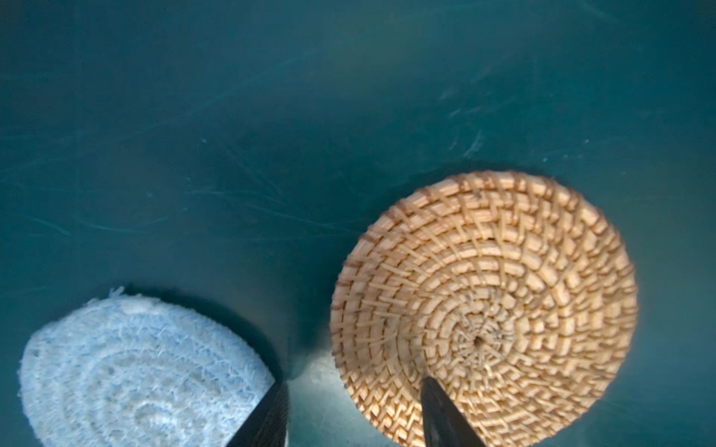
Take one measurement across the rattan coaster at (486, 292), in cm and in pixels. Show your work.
True span ≈ 10.1 cm
Opposite edges: (331, 309), (637, 309)
Span in pixels = 637 − 331 = 306 px
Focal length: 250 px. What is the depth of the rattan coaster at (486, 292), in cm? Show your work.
Distance from the camera = focal length × true span / span in pixels = 250 × 10.1 / 306 = 8.3 cm
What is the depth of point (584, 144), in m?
0.077
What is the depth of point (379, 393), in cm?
9.2
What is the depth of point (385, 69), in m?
0.074
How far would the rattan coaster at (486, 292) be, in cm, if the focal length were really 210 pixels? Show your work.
Distance from the camera = focal length × true span / span in pixels = 210 × 10.1 / 306 = 6.9 cm
